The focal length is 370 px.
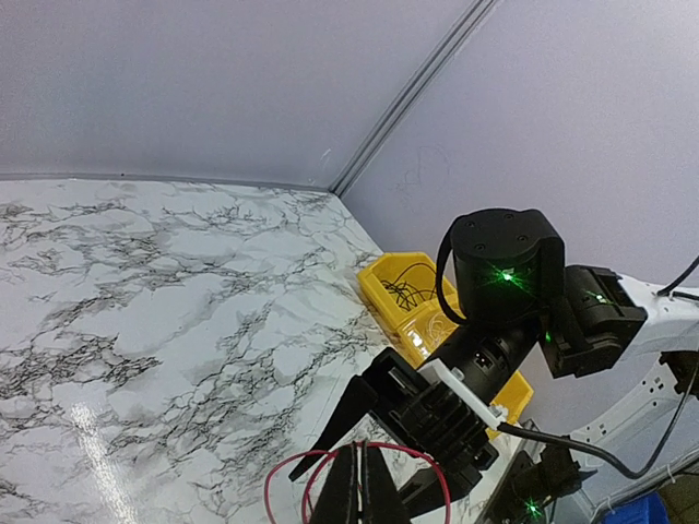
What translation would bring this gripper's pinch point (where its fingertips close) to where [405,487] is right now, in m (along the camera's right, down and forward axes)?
(0.033, 0.097, 0.129)

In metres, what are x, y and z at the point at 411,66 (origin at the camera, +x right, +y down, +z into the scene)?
(0.123, -0.457, 0.738)

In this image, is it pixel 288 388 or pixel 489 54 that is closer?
pixel 288 388

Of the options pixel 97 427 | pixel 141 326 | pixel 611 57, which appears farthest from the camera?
pixel 611 57

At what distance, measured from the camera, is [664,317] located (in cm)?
23.3

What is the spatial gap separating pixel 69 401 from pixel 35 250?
0.20 metres

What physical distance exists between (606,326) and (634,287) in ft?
0.25

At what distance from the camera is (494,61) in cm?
68.0

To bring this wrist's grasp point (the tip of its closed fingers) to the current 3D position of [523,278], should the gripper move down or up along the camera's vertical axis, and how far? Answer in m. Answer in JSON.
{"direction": "up", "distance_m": 0.048}

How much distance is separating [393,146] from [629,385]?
75.1 centimetres

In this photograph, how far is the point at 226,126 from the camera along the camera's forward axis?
58.6 cm

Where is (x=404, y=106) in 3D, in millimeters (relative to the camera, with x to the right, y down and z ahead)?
(114, -385, 809)

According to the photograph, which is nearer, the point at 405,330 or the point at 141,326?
the point at 141,326

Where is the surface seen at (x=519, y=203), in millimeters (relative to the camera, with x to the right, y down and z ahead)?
(329, -133, 690)

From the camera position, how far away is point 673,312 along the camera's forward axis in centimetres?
23.8

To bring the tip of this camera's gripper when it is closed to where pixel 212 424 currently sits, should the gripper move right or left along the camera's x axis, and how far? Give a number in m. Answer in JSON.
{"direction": "left", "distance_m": 0.150}

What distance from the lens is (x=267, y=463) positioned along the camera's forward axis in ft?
1.12

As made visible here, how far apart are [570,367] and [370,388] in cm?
14.4

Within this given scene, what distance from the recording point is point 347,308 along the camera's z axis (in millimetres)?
611

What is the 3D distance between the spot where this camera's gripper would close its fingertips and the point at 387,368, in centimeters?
13.2

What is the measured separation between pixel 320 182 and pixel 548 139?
21.24 inches

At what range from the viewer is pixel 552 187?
64.5cm

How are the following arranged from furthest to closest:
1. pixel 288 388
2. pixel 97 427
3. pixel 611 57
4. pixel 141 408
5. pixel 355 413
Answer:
pixel 611 57
pixel 288 388
pixel 141 408
pixel 97 427
pixel 355 413

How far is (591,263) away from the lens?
0.61 meters

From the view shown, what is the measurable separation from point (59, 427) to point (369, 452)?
322 millimetres

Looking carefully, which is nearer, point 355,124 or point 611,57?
point 611,57

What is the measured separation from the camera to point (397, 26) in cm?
61.9
